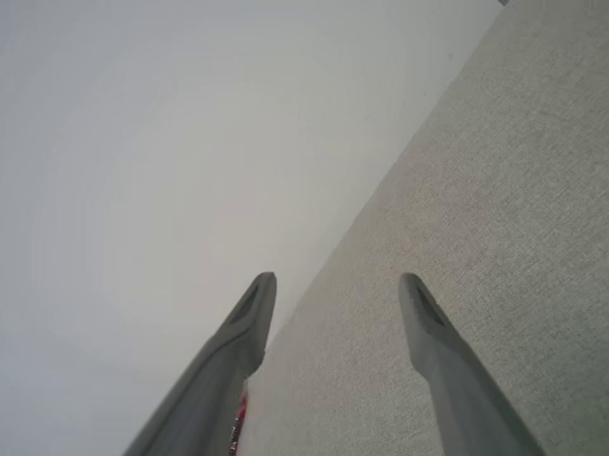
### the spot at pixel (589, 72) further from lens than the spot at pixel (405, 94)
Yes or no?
No.

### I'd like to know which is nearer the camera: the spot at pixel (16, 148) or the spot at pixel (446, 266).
It's the spot at pixel (446, 266).

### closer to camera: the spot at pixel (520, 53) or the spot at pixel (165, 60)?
The spot at pixel (520, 53), it seems.

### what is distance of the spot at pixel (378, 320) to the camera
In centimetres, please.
Around 25.3 cm.

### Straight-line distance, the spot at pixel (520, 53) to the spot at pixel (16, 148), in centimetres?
About 80.1 cm, straight-line.

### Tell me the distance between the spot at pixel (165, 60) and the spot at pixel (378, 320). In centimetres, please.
Somewhere around 53.0 cm.

